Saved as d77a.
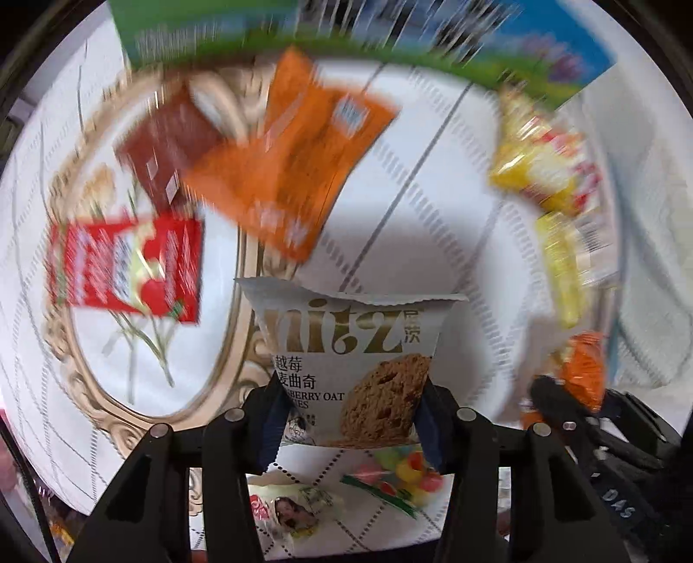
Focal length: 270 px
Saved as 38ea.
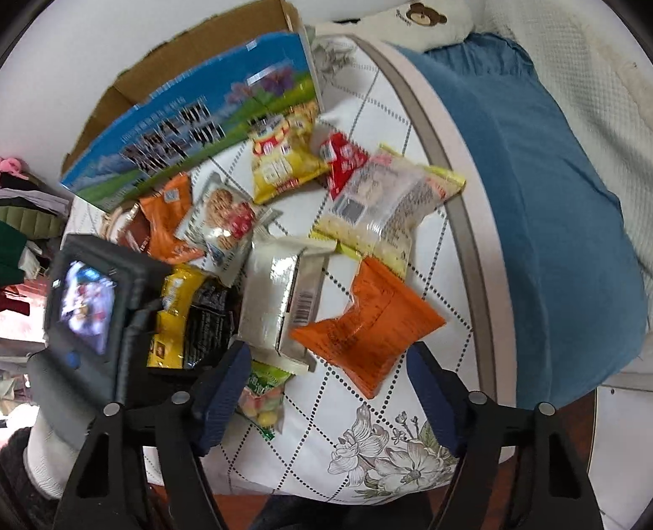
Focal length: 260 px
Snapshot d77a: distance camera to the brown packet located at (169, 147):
11.0cm
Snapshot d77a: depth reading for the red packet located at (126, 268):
10.9cm
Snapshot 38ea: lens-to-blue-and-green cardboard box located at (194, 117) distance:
21.0cm
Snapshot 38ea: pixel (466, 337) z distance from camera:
19.3cm
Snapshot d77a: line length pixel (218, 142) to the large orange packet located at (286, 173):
4.7cm
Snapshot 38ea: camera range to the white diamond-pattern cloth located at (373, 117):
24.5cm
